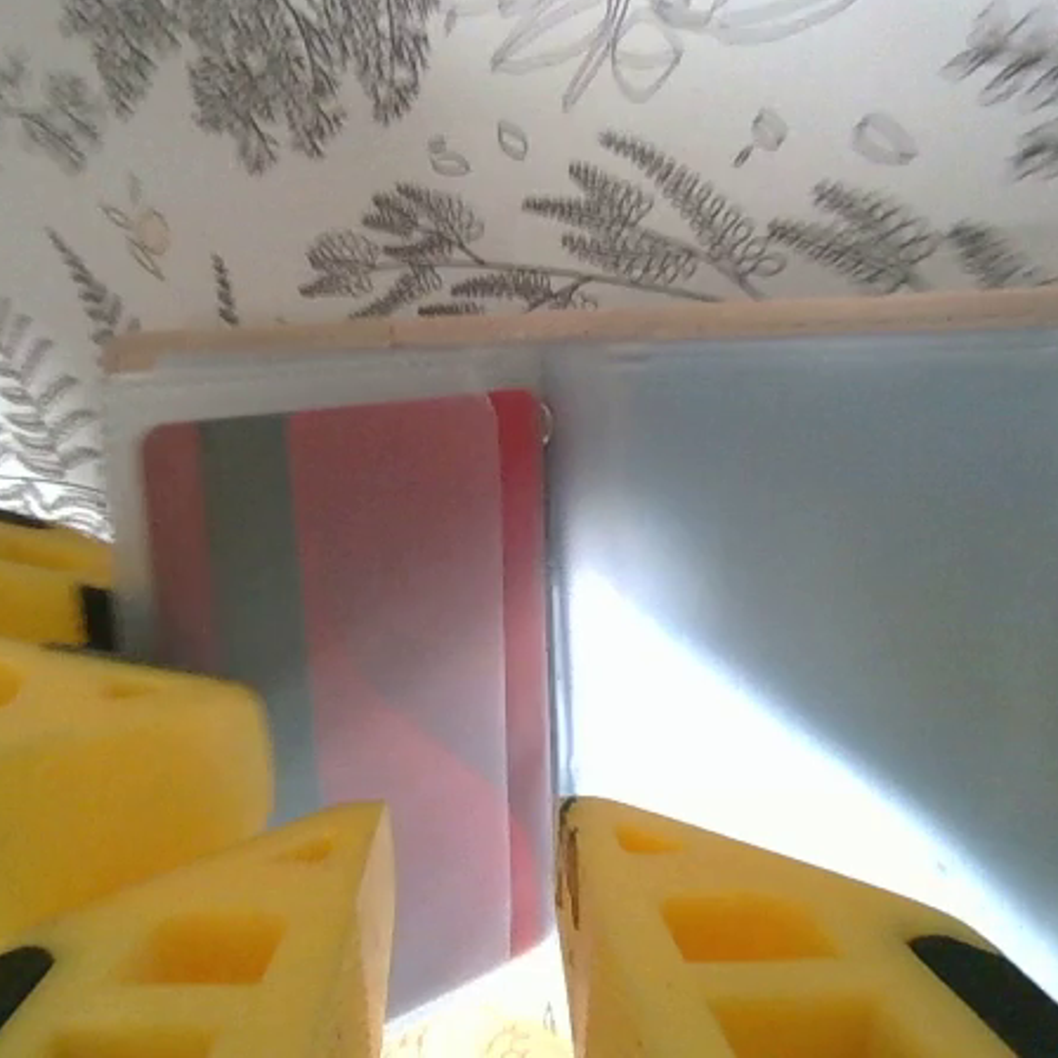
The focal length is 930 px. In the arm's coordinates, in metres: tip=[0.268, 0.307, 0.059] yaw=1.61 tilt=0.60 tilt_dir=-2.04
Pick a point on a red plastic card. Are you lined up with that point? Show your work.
Red plastic card: pixel (386, 634)
Spot straight below the gripper: (622, 704)
Gap right in the picture ≈ -0.018 m
Gap up in the picture ≈ 0.016 m
Picture right, in the arm's axes = (cos(yaw), sin(yaw)) = (cos(1.61), sin(1.61)) = (-0.039, 0.999)
Picture up, in the arm's axes = (-sin(yaw), cos(yaw)) = (-0.999, -0.039)
Move = gap right · picture right + gap up · picture up = -0.018 · (-0.039, 0.999) + 0.016 · (-0.999, -0.039) = (-0.015, -0.019) m
New position = tip + move = (0.268, 0.307) + (-0.015, -0.019) = (0.253, 0.288) m
Length of the move = √((-0.015)² + (-0.019)²) = 0.024 m
Lined up (within 0.02 m)? 0.024 ≥ 0.02, so no
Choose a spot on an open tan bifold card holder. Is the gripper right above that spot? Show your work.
Open tan bifold card holder: pixel (834, 634)
Spot straight below the gripper: (622, 704)
Gap right in the picture ≈ 0.028 m
Gap up in the picture ≈ 0.015 m
Picture right, in the arm's axes = (cos(yaw), sin(yaw)) = (cos(1.61), sin(1.61)) = (-0.039, 0.999)
Picture up, in the arm's axes = (-sin(yaw), cos(yaw)) = (-0.999, -0.039)
Move = gap right · picture right + gap up · picture up = 0.028 · (-0.039, 0.999) + 0.015 · (-0.999, -0.039) = (-0.016, 0.027) m
New position = tip + move = (0.268, 0.307) + (-0.016, 0.027) = (0.252, 0.334) m
Length of the move = √((-0.016)² + 0.027²) = 0.031 m
Lined up (within 0.02 m)? 0.031 ≥ 0.02, so no
